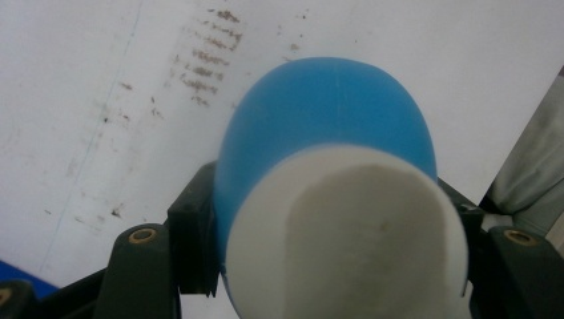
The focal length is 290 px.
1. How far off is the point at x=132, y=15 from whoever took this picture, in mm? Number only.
216
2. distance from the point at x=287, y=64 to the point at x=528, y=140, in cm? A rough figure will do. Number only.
31
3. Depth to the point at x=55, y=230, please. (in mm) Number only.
240
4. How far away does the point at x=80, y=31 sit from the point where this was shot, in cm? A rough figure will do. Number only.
22
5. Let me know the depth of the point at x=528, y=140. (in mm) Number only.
329
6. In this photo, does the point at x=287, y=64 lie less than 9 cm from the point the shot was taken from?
no
